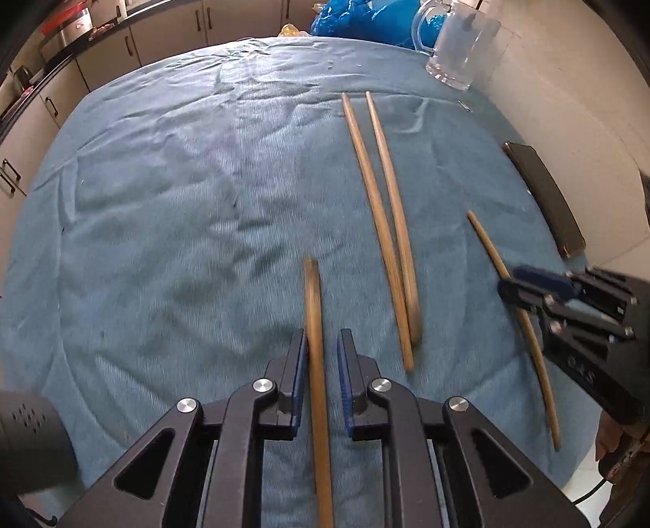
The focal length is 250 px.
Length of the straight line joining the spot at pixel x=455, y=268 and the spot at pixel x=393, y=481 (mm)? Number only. 147
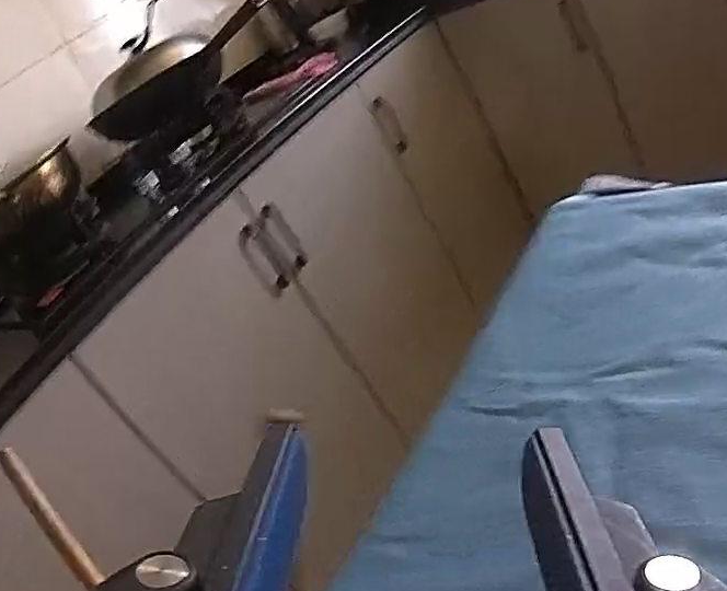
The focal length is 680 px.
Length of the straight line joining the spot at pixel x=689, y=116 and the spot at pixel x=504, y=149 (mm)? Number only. 503
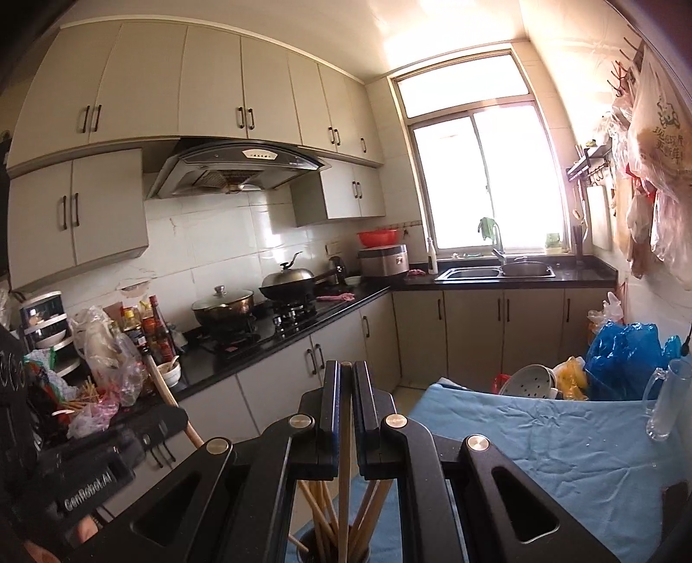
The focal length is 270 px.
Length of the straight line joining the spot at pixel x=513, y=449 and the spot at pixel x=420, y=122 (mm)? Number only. 2313
